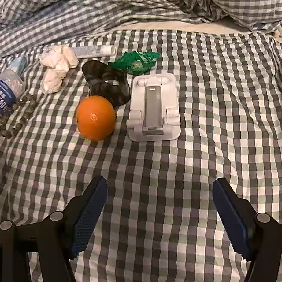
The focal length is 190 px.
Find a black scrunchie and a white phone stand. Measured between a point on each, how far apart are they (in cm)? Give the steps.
Black scrunchie: pixel (105, 82), depth ≈ 23.5 cm
White phone stand: pixel (153, 108), depth ≈ 23.4 cm
Offset in the image plane ≈ 7.3 cm
Depth offset = 23.5 - 23.4 = 0.1 cm
Distance = √(offset in the image plane² + depth offset²) = √(7.3² + 0.1²) = 7.3 cm
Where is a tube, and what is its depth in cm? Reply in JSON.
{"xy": [94, 51], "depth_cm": 30.7}
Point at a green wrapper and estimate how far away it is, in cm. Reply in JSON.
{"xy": [135, 60], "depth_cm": 26.8}
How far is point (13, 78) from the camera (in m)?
0.247
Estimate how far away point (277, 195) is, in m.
0.181
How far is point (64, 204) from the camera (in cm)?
18.7
